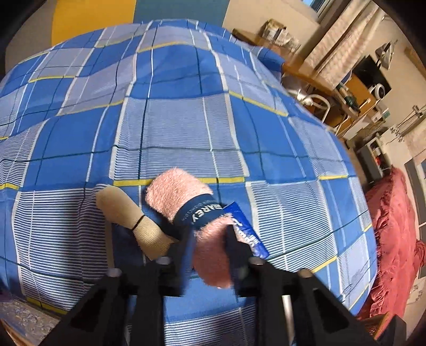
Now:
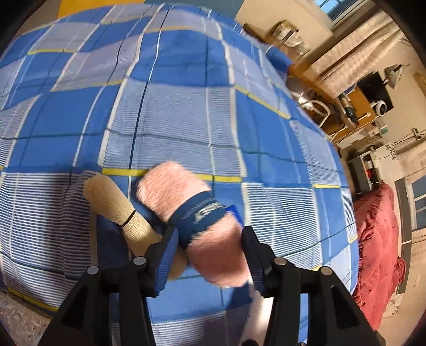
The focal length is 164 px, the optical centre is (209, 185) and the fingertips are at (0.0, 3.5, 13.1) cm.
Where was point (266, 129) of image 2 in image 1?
[265, 129]
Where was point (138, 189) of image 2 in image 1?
[146, 194]
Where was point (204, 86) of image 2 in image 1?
[200, 96]
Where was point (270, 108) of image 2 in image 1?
[267, 108]
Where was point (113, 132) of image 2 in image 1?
[120, 148]
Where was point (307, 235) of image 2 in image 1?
[317, 226]
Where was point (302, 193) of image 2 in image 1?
[308, 186]
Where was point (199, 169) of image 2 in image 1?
[203, 173]
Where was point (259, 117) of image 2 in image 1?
[257, 118]
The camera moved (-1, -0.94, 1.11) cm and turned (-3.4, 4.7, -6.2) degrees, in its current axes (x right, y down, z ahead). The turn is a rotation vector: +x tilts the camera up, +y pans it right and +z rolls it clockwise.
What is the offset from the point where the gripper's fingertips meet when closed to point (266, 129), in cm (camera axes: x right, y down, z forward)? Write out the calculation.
Match in image 1: (265, 129)
Lens distortion: small
With the camera's turn undone = (265, 129) rotated by (3.4, -4.7, 6.2) degrees = (258, 125)
Shift in x = 258 - 266 = -8 px, too small to triangulate
Estimated depth ≈ 25.0 cm
Right of the camera ≈ 9.6 cm
Down from the camera ≈ -9.4 cm
Offset = (right, down, depth) - fingertips = (9.6, -9.4, 25.0) - (0.0, 3.5, 13.1) = (9.6, -12.9, 11.9) cm
Between the fingers? no
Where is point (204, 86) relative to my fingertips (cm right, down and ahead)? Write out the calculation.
Match in image 1: (200, 96)
Lens distortion: too large to triangulate
Estimated depth ≈ 22.8 cm
Right of the camera ≈ -0.7 cm
Down from the camera ≈ -15.9 cm
Offset = (right, down, depth) - fingertips = (-0.7, -15.9, 22.8) - (0.0, 3.5, 13.1) = (-0.7, -19.4, 9.7) cm
Between the fingers? no
